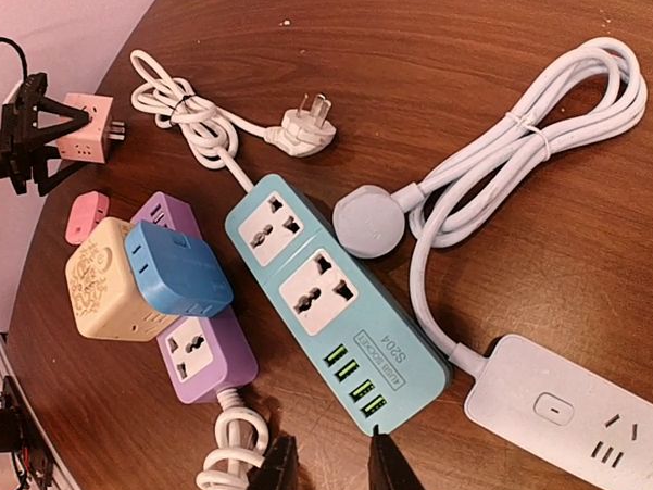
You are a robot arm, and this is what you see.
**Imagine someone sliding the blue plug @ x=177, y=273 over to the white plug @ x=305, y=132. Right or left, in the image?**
right

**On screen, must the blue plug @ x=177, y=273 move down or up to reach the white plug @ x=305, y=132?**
up

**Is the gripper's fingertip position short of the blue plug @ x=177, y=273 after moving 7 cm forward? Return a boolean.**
true

